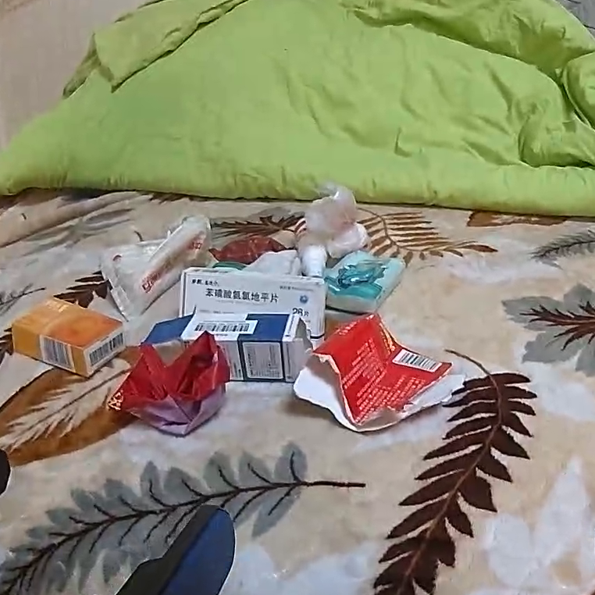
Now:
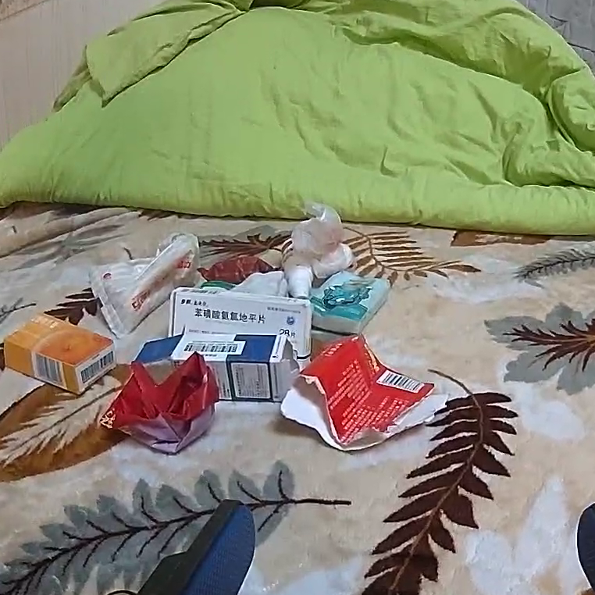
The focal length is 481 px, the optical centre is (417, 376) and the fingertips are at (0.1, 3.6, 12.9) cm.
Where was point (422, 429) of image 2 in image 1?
[438, 409]
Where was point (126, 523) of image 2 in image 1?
[134, 507]
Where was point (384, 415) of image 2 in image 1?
[400, 394]
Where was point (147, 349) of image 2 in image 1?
[157, 330]
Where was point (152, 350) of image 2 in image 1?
[162, 331]
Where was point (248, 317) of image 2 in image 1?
[260, 296]
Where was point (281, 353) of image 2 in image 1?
[294, 332]
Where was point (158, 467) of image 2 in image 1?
[167, 449]
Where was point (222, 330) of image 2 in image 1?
[233, 310]
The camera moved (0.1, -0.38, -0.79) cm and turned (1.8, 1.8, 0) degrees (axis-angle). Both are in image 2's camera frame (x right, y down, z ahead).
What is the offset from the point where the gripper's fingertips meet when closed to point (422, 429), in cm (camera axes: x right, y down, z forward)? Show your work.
Same point in image 1: (438, 409)
Lens distortion: small
With the camera's turn undone = (438, 409) rotated by (-1.8, -1.8, 0) degrees = (423, 424)
Disparity in y = 424 - 429 = -5 px, too small to triangulate
Depth ≈ 30.6 cm
Right of the camera = (x - centre x) × depth / focal length = (422 - 417) × 30.6 / 481 = 0.3 cm
Down from the camera = (y - centre y) × depth / focal length = (429 - 376) × 30.6 / 481 = 3.4 cm
Offset = (right, down, depth) - fingertips = (0.3, 3.4, 30.6) - (0.1, 3.6, 12.9) = (0.2, -0.2, 17.7) cm
Between the fingers? no
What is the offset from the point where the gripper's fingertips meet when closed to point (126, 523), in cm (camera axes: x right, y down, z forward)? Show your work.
Same point in image 1: (134, 507)
Lens distortion: too large to triangulate
Depth ≈ 21.8 cm
Right of the camera ≈ -15.8 cm
Down from the camera ≈ 8.0 cm
Offset = (right, down, depth) - fingertips = (-15.8, 8.0, 21.8) - (0.1, 3.6, 12.9) = (-15.9, 4.4, 8.9) cm
Between the fingers? no
